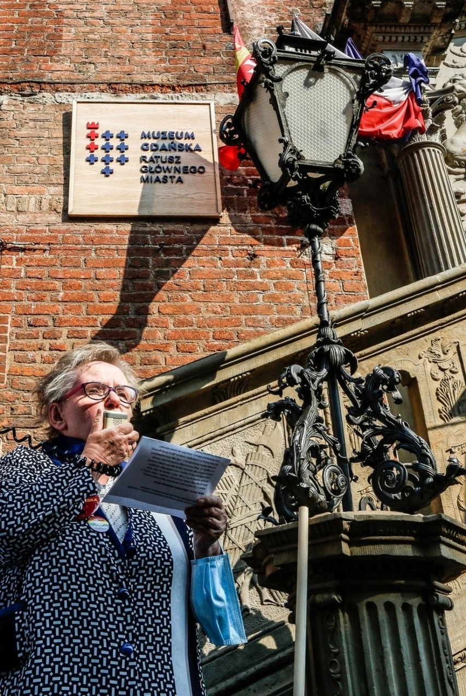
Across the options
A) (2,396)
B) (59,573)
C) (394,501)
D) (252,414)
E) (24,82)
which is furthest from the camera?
(24,82)

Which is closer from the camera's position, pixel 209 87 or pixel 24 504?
pixel 24 504

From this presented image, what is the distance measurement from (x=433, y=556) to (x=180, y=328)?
428 cm

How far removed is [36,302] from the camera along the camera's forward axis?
21.8 feet

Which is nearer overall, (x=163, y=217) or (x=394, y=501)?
(x=394, y=501)

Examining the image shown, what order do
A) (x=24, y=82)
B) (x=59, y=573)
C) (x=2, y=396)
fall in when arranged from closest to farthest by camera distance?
(x=59, y=573), (x=2, y=396), (x=24, y=82)

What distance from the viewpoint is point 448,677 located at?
2.49 m

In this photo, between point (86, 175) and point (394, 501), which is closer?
point (394, 501)

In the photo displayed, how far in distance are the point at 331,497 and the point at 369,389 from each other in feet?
1.39

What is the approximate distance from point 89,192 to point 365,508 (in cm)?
481

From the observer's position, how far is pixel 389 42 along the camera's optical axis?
8.37m

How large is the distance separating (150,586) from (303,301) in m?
4.87

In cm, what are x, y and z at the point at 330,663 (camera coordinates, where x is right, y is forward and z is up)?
(29, 250, -93)

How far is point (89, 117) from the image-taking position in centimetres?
742

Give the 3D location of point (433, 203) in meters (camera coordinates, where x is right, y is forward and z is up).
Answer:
(1.76, 7.45, 1.27)

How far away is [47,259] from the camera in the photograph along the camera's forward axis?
684 cm

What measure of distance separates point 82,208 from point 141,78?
1558mm

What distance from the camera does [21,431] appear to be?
592 cm

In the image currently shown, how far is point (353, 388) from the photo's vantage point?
296 centimetres

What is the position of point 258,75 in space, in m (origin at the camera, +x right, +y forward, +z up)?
(0.10, 3.41, 1.10)

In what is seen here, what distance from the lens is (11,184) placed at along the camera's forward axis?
7.15 metres

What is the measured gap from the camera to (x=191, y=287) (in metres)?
6.88

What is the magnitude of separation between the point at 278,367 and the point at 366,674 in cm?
222
